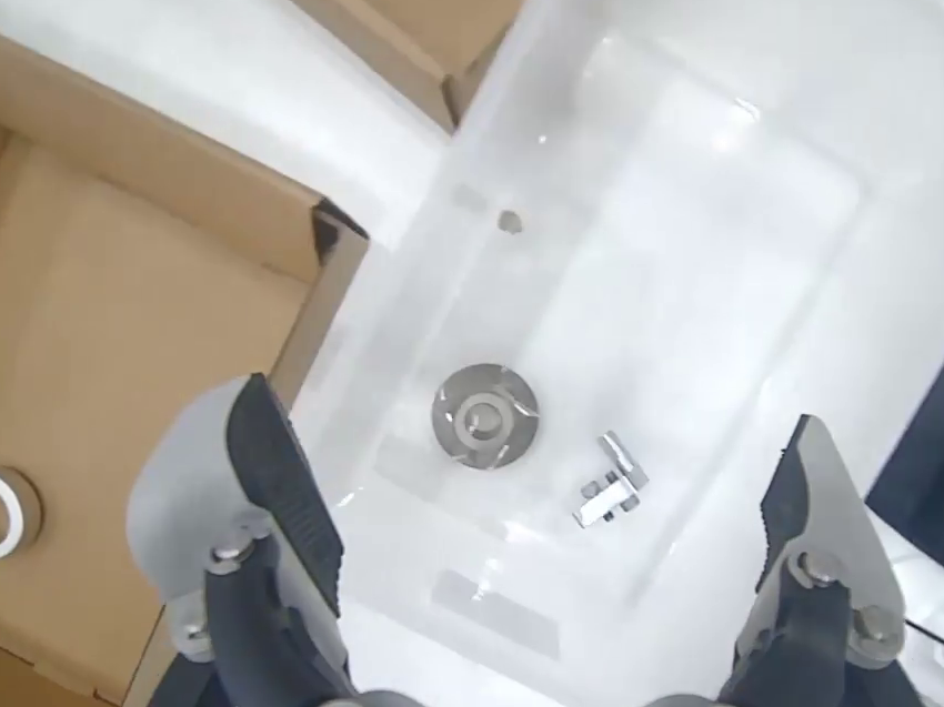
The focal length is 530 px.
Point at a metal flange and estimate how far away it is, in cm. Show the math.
Location: (484, 417)
Edges: (432, 422), (537, 411)
Apparent size = √((537 − 432)² + (422 − 411)²) = 106 px
Actual size ≈ 5.5 cm
Depth = focal length × actual size ÷ apparent size = 530 × 5.5 ÷ 106 = 27.5 cm
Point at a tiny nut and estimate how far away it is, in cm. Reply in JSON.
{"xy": [506, 221], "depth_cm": 27.8}
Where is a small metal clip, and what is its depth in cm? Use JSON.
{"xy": [612, 495], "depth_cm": 27.7}
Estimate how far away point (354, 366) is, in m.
0.282
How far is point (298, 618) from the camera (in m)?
0.081
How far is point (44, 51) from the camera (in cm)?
27.0
